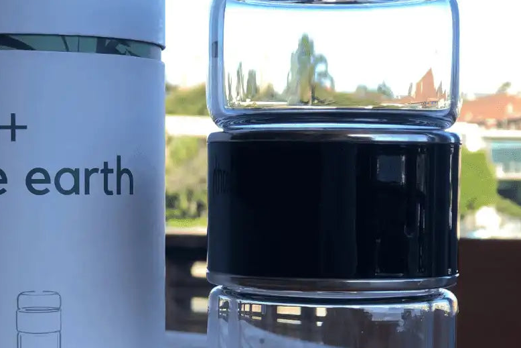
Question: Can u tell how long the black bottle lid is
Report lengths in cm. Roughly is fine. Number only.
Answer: 6

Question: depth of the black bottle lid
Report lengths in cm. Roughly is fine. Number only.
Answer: 45

